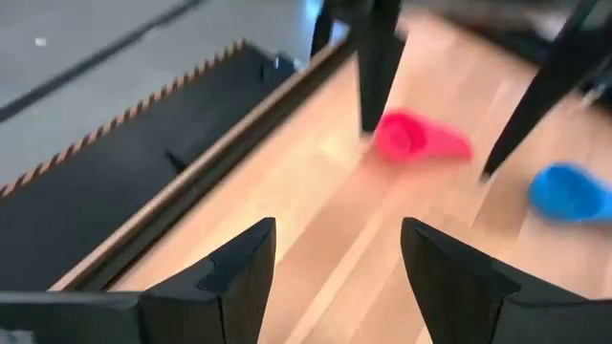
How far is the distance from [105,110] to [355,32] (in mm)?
1518

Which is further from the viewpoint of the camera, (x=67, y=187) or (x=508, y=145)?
(x=67, y=187)

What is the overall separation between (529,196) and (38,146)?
5.315 ft

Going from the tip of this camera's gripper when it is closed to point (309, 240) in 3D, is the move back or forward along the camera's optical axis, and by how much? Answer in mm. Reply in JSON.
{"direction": "forward", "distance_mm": 198}

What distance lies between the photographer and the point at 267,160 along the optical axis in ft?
1.13

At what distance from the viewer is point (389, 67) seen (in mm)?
196

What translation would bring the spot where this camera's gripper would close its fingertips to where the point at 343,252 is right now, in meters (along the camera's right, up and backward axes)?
(0.025, -0.058, -0.196)

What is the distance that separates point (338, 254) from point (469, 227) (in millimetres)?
152

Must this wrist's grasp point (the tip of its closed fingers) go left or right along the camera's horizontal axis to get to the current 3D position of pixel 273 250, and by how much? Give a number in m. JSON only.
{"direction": "left", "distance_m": 0.021}

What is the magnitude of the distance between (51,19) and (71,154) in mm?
898

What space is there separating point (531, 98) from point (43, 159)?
5.179 feet

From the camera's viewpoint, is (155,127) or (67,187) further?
(155,127)

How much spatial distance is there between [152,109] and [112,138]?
0.686ft

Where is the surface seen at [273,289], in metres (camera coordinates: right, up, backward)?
(-0.032, -0.104, -0.281)

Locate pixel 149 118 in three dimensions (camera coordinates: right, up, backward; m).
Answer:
(-0.701, 0.252, -1.358)

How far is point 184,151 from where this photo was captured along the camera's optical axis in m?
0.80

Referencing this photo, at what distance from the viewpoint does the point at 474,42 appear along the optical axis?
0.49 metres

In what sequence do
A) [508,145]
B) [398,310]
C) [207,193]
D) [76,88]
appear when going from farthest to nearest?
[76,88], [207,193], [398,310], [508,145]

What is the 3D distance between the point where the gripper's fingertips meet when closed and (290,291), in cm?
19.5

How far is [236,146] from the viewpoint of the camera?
13.03 inches

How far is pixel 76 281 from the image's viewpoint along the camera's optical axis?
0.819 feet

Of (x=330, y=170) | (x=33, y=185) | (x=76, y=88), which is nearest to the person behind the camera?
(x=330, y=170)

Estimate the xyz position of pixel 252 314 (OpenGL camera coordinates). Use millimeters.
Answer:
(-14, -36, -78)

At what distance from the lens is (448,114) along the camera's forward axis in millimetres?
412

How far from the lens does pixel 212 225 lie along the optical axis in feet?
0.99

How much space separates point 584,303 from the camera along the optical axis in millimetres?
43

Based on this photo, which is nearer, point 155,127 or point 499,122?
point 499,122
